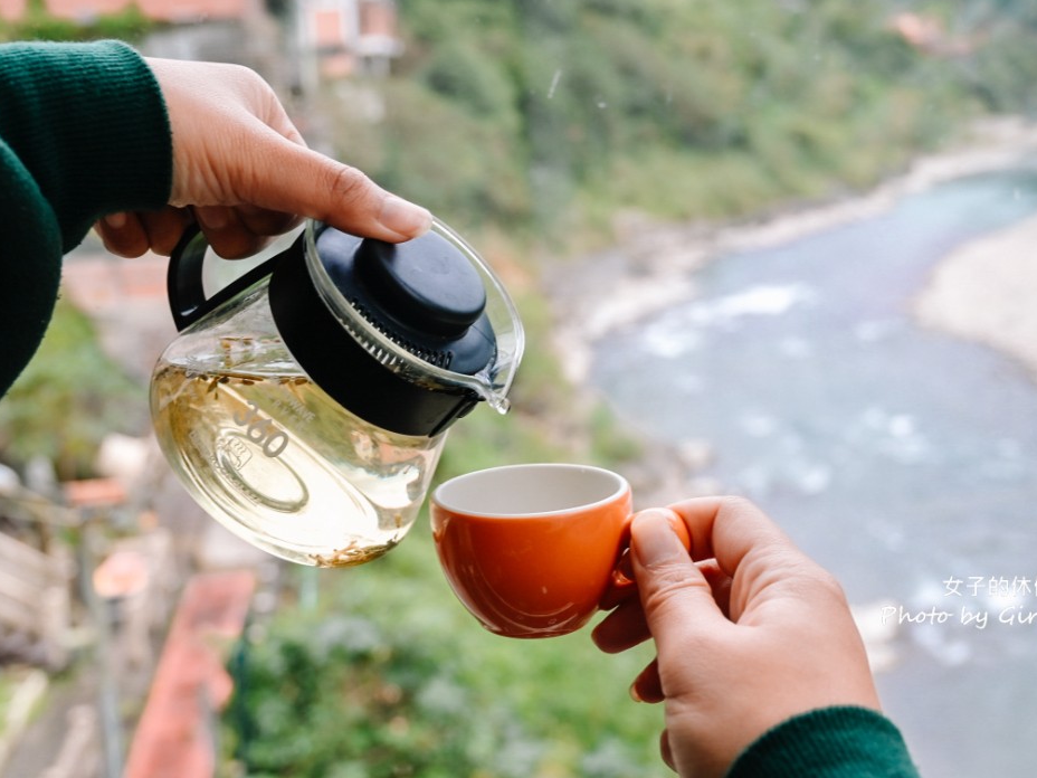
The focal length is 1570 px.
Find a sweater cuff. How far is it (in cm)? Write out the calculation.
Pixel: (83, 126)
Endpoints: (12, 43), (151, 207)
Span in pixels = √((151 − 12)² + (207 − 43)²) = 215 px
True span ≈ 6.9 cm
Depth = focal length × true span ÷ span in pixels = 1570 × 6.9 ÷ 215 = 50.4 cm
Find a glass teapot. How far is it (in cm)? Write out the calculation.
Pixel: (329, 386)
Endpoints: (179, 478), (496, 277)
Span in pixels = √((496 − 179)² + (478 − 277)²) = 375 px
True span ≈ 12.5 cm
Depth = focal length × true span ÷ span in pixels = 1570 × 12.5 ÷ 375 = 52.3 cm
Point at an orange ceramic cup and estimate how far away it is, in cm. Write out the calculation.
Pixel: (532, 542)
Endpoints: (438, 558), (625, 528)
Span in pixels = √((625 − 438)² + (558 − 528)²) = 189 px
True span ≈ 6.5 cm
Depth = focal length × true span ÷ span in pixels = 1570 × 6.5 ÷ 189 = 54.0 cm
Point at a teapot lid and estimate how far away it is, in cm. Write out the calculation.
Pixel: (397, 326)
Endpoints: (272, 274), (514, 370)
Span in pixels = √((514 − 272)² + (370 − 274)²) = 260 px
True span ≈ 8.2 cm
Depth = focal length × true span ÷ span in pixels = 1570 × 8.2 ÷ 260 = 49.5 cm
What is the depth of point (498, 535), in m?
0.533
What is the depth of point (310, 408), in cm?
51.6
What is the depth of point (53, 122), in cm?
49.1
